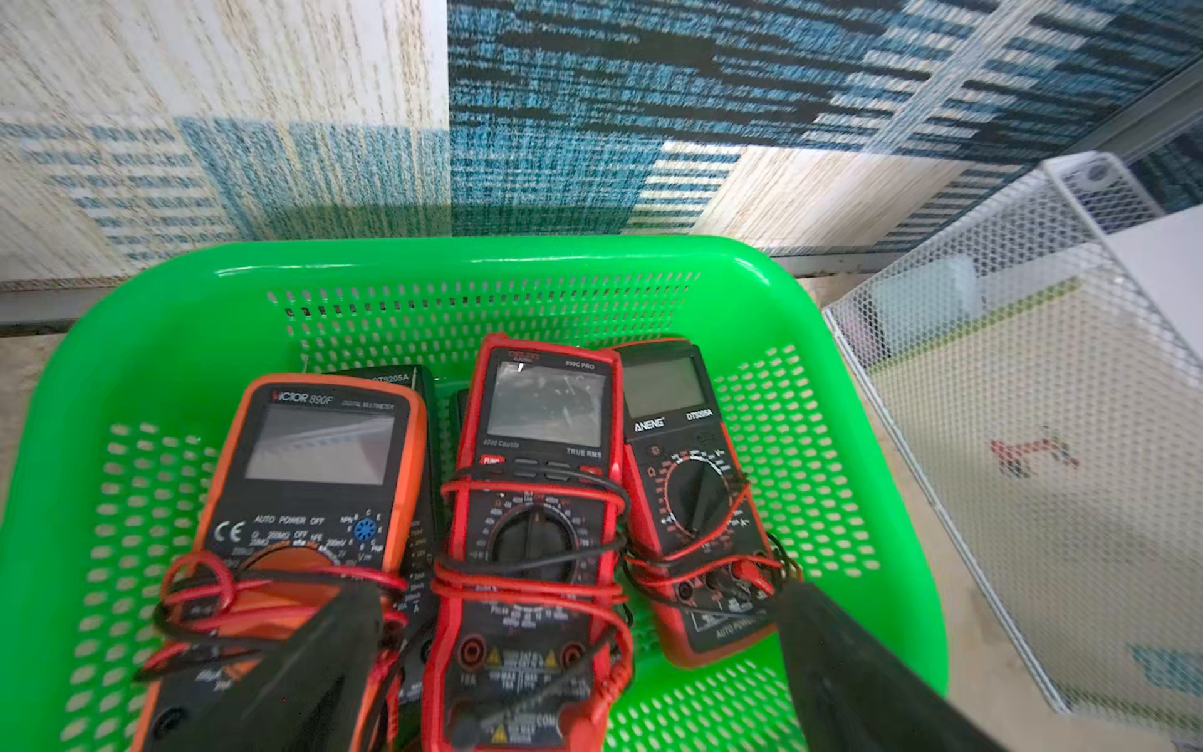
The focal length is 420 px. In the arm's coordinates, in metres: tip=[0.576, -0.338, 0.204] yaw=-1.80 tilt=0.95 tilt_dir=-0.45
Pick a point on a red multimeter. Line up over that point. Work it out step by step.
Red multimeter: pixel (528, 677)
Going straight down, the gripper lands at: (532, 595)
Gap right in the image: about 0.002 m
Gap up in the image: about -0.025 m
Image right, in the arm's axes = (cos(yaw), sin(yaw)) = (cos(-1.80), sin(-1.80)) = (-0.227, -0.974)
Image up, in the arm's axes = (-sin(yaw), cos(yaw)) = (0.974, -0.227)
Move = gap right * image right + gap up * image up = 0.002 * (-0.227, -0.974) + (-0.025) * (0.974, -0.227) = (-0.025, 0.004) m
Goal = tip + move = (0.576, -0.338) + (-0.025, 0.004) = (0.551, -0.334) m
Distance to move = sqrt((-0.025)^2 + 0.004^2) = 0.025 m
Lined up already (within 0.02 m)? 0.025 >= 0.02, so no
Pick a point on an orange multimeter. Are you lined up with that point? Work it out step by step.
Orange multimeter: pixel (323, 455)
Going straight down, the gripper lands at: (532, 595)
Gap right in the image: about -0.085 m
Gap up in the image: about 0.049 m
Image right, in the arm's axes = (cos(yaw), sin(yaw)) = (cos(-1.80), sin(-1.80)) = (-0.227, -0.974)
Image up, in the arm's axes = (-sin(yaw), cos(yaw)) = (0.974, -0.227)
Move = gap right * image right + gap up * image up = -0.085 * (-0.227, -0.974) + 0.049 * (0.974, -0.227) = (0.067, 0.072) m
Goal = tip + move = (0.576, -0.338) + (0.067, 0.072) = (0.643, -0.266) m
Distance to move = sqrt(0.067^2 + 0.072^2) = 0.098 m
Lined up (within 0.02 m)? 0.098 >= 0.02, so no
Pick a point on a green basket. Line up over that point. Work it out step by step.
Green basket: pixel (232, 314)
Going straight down, the gripper lands at: (532, 595)
Gap right in the image: about -0.138 m
Gap up in the image: about 0.107 m
Image right, in the arm's axes = (cos(yaw), sin(yaw)) = (cos(-1.80), sin(-1.80)) = (-0.227, -0.974)
Image up, in the arm's axes = (-sin(yaw), cos(yaw)) = (0.974, -0.227)
Move = gap right * image right + gap up * image up = -0.138 * (-0.227, -0.974) + 0.107 * (0.974, -0.227) = (0.136, 0.110) m
Goal = tip + move = (0.576, -0.338) + (0.136, 0.110) = (0.712, -0.228) m
Distance to move = sqrt(0.136^2 + 0.110^2) = 0.175 m
Lined up already (within 0.02 m)? 0.175 >= 0.02, so no
